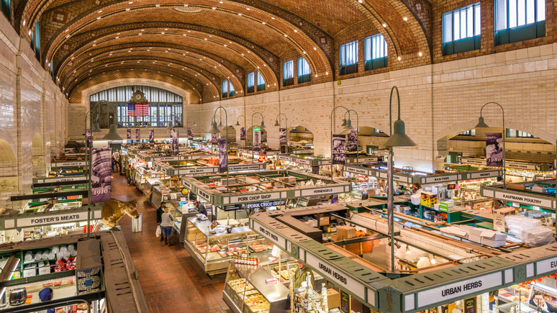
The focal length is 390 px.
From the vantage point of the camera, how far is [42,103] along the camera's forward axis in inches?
627

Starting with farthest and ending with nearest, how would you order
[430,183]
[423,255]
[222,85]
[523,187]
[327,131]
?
[222,85], [327,131], [430,183], [523,187], [423,255]

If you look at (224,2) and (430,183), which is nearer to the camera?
(430,183)

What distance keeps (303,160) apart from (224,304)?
8582mm

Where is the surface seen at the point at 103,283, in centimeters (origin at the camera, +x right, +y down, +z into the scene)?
(-201, 145, 443)

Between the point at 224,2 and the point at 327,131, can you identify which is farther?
the point at 327,131

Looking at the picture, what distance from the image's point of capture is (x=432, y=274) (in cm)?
381

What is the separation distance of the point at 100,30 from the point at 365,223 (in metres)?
21.0

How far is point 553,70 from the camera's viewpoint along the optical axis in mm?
11764

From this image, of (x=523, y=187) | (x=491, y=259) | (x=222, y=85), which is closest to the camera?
(x=491, y=259)

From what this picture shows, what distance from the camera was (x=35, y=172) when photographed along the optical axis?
1404 cm

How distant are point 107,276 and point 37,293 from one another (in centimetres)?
183

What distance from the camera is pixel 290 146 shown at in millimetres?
24937

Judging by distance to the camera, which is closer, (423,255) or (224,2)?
(423,255)

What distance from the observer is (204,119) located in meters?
44.9

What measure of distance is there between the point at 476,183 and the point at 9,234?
47.9ft

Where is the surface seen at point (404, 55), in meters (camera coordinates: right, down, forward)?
(5.40, -4.34, 16.51)

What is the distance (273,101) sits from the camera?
27.4 meters

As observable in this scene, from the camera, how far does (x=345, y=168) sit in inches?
556

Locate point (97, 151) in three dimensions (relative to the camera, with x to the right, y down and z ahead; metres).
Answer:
(-3.60, -0.10, 7.69)

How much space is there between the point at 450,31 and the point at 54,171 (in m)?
16.9

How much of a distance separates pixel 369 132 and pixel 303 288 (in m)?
21.9

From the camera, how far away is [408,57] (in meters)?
16.4
